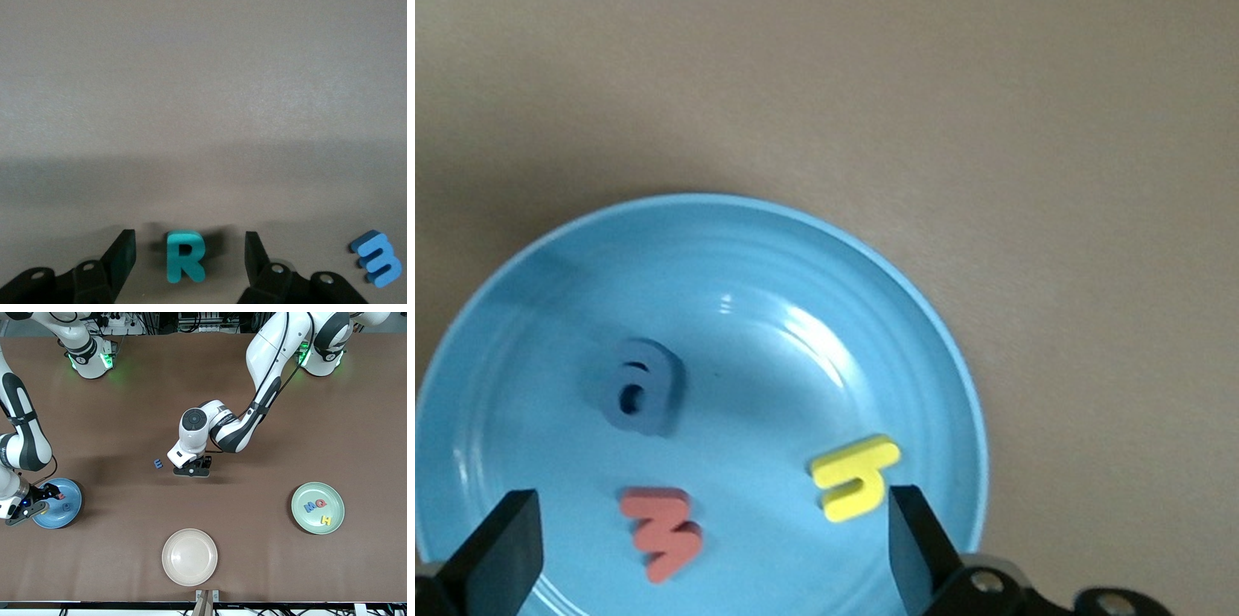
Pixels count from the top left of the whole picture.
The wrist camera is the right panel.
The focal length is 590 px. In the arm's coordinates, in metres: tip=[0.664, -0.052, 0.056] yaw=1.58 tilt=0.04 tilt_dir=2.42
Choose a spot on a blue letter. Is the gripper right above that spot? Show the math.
Blue letter: pixel (634, 385)
Where the gripper would land: (720, 429)
Error right in the picture ≈ -0.030 m
Error up in the picture ≈ 0.018 m
Picture right, in the arm's axes = (cos(yaw), sin(yaw)) = (cos(1.58), sin(1.58)) = (-0.009, 1.000)
Picture up, in the arm's axes = (-sin(yaw), cos(yaw)) = (-1.000, -0.009)
Move = error right × picture right + error up × picture up = -0.030 × (-0.009, 1.000) + 0.018 × (-1.000, -0.009) = (-0.018, -0.030) m
Goal = tip + move = (0.664, -0.052) + (-0.018, -0.030) = (0.646, -0.082) m
Length of the move = √((-0.018)² + (-0.030)²) = 0.035 m
Lined up (within 0.02 m)? 0.035 ≥ 0.02, so no
